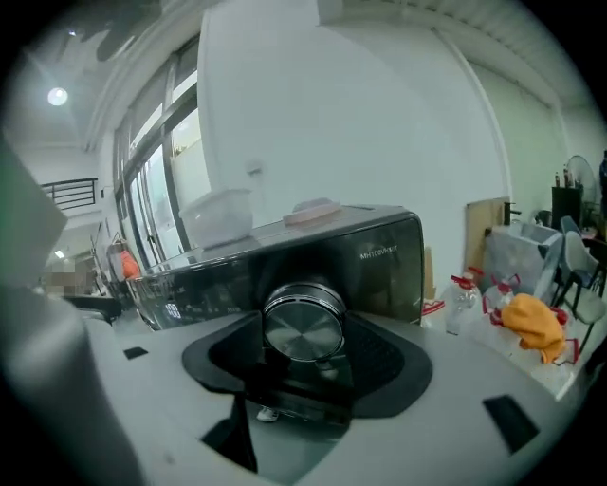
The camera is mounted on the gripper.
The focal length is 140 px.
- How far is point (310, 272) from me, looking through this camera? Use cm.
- 10.3 centimetres
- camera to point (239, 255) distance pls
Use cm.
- 10.7 centimetres
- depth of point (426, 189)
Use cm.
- 69.8 centimetres
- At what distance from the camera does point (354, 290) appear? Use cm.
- 10.0 centimetres
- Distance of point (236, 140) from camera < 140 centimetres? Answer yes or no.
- yes
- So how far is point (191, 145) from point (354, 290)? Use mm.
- 2105 millimetres
